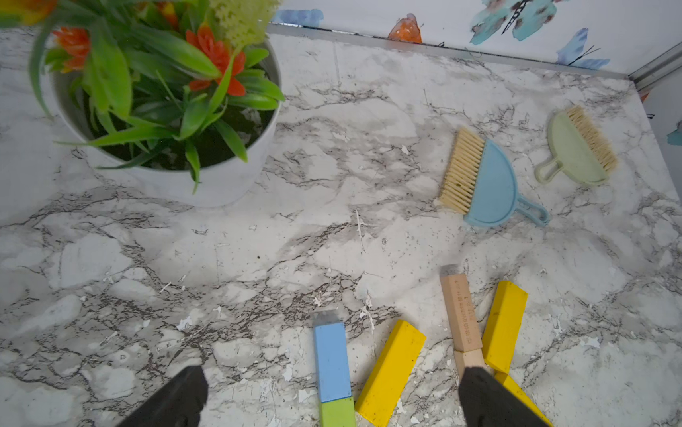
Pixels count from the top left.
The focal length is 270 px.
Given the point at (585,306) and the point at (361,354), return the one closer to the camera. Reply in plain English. The point at (361,354), by the look of it.
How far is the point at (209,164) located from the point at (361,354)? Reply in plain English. 21.6 cm
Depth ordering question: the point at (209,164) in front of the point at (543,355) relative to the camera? yes
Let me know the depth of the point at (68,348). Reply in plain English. The point at (68,348) sits about 20.1 cm away.
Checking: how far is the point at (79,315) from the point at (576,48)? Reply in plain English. roughly 75.8 cm
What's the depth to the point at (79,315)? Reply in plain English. About 20.9 cm.
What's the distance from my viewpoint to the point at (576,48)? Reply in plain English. Somewhere near 48.7 cm.
